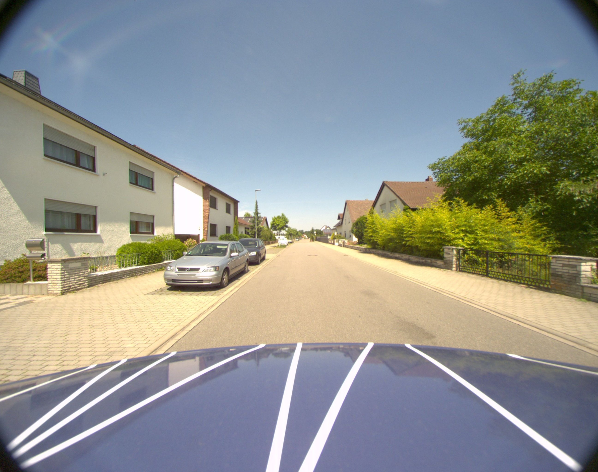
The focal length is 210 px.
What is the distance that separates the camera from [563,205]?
9.59 m

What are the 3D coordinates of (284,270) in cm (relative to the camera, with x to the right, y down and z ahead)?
(-77, 161, 1041)

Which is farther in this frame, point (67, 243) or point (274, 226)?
point (274, 226)

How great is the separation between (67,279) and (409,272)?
472 inches

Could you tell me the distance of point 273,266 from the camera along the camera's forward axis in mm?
11903

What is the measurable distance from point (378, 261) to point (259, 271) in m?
7.97

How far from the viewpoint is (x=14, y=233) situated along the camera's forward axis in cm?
697

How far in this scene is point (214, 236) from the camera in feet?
73.8

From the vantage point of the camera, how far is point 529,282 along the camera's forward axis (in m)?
6.47

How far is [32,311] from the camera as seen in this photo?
15.8 feet

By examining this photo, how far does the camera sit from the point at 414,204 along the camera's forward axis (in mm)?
20951

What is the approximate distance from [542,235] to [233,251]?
1401cm

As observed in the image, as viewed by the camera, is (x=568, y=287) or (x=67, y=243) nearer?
(x=568, y=287)

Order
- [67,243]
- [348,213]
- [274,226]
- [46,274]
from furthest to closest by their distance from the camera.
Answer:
1. [348,213]
2. [274,226]
3. [67,243]
4. [46,274]

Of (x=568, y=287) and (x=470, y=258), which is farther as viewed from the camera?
(x=470, y=258)

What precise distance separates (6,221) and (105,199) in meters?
3.62

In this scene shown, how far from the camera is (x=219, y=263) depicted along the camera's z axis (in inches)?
260

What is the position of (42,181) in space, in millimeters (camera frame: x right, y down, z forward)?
(-9449, -2064, 7694)

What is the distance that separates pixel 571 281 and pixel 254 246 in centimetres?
1331

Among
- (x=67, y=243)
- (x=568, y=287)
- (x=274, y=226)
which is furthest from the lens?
(x=274, y=226)

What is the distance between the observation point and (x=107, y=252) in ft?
33.4

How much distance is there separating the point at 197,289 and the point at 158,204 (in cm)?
1100

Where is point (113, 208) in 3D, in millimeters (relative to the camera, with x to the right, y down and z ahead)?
(-9396, -1513, 10565)
